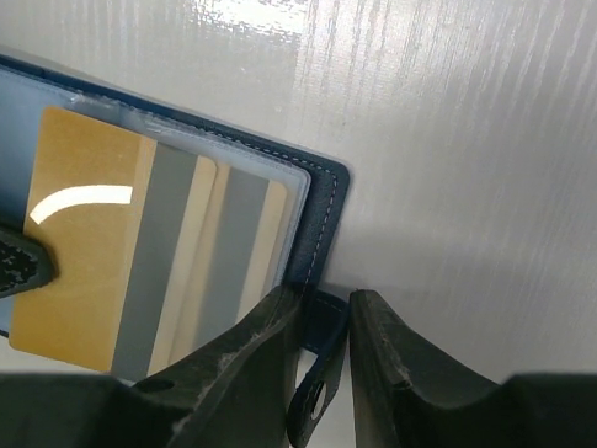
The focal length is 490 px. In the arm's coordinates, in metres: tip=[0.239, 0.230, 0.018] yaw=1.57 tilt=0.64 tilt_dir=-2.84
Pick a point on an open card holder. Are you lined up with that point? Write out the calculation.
Open card holder: pixel (324, 193)
Where the gripper would land if lowered vertically: (325, 294)
Offset right in the image: about -0.001 m
Offset up in the image: about 0.032 m
Image right, in the arm's axes = (cos(yaw), sin(yaw)) = (cos(1.57), sin(1.57)) = (0.001, 1.000)
Image up, in the arm's axes = (-sin(yaw), cos(yaw)) = (-1.000, 0.001)
Move = offset right * image right + offset up * image up = -0.001 * (0.001, 1.000) + 0.032 * (-1.000, 0.001) = (-0.032, -0.001) m
Goal = tip + move = (0.239, 0.230) + (-0.032, -0.001) = (0.207, 0.229) m
Length of the move = sqrt((-0.032)^2 + (-0.001)^2) = 0.032 m
Lined up (within 0.02 m)? 0.032 >= 0.02, so no
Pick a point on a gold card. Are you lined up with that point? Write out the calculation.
Gold card: pixel (75, 255)
Where the gripper would land if lowered vertically: (325, 294)
Offset right in the image: about -0.081 m
Offset up in the image: about 0.011 m
Image right, in the arm's axes = (cos(yaw), sin(yaw)) = (cos(1.57), sin(1.57)) = (0.001, 1.000)
Image up, in the arm's axes = (-sin(yaw), cos(yaw)) = (-1.000, 0.001)
Move = offset right * image right + offset up * image up = -0.081 * (0.001, 1.000) + 0.011 * (-1.000, 0.001) = (-0.011, -0.081) m
Goal = tip + move = (0.239, 0.230) + (-0.011, -0.081) = (0.228, 0.149) m
Length of the move = sqrt((-0.011)^2 + (-0.081)^2) = 0.082 m
Lined up (within 0.02 m)? 0.082 >= 0.02, so no
